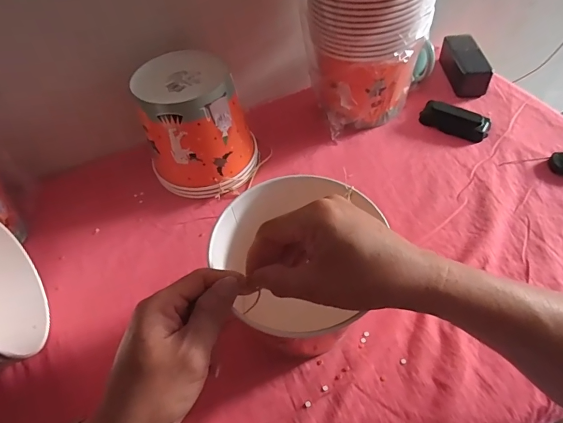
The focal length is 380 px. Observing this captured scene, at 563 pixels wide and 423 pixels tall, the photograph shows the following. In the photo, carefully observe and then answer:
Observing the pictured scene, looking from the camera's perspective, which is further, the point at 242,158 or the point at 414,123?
the point at 414,123

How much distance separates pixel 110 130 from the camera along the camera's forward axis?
0.66 meters

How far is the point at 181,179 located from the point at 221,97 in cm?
13.5

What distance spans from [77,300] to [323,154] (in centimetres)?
39.4

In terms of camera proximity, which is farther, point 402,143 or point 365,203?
point 402,143

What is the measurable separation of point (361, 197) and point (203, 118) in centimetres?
23.7

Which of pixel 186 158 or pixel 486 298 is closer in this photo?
pixel 486 298

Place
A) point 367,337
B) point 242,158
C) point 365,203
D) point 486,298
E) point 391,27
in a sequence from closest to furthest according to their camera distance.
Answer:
point 486,298 → point 365,203 → point 367,337 → point 391,27 → point 242,158

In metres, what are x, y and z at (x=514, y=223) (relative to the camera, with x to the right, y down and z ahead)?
(0.313, 0.016, 0.496)

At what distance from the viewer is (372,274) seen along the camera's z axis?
26.0 cm

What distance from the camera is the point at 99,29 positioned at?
2.124 feet

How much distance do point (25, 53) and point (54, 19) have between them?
75 mm

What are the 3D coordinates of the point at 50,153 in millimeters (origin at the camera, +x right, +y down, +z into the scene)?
(-354, -89, 602)

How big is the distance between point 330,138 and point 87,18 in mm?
442

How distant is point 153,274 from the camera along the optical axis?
500 mm

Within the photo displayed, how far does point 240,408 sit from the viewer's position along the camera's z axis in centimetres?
39.0

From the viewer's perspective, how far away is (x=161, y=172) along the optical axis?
57.6 centimetres

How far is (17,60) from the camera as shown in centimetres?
57.2

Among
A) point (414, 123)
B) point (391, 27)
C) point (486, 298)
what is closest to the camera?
point (486, 298)

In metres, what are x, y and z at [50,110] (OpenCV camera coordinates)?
(-0.356, -0.156, 0.604)

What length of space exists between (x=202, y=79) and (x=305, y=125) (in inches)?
7.76

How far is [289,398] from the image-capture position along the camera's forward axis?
0.39 metres

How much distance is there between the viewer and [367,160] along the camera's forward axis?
23.03 inches
